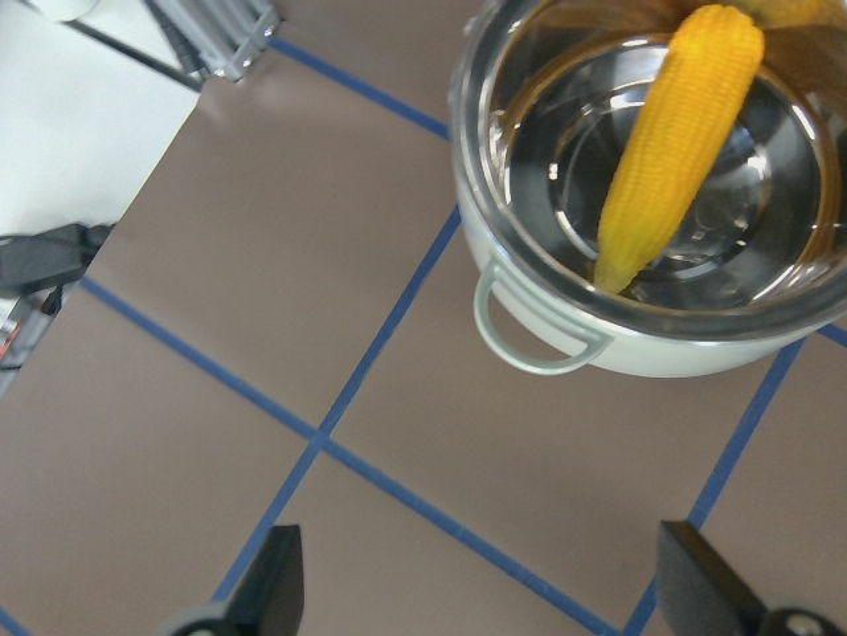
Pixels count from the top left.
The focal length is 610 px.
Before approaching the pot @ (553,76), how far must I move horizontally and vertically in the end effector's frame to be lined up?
right by 6.7 cm and up by 18.6 cm

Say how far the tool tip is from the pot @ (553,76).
~31.4 cm

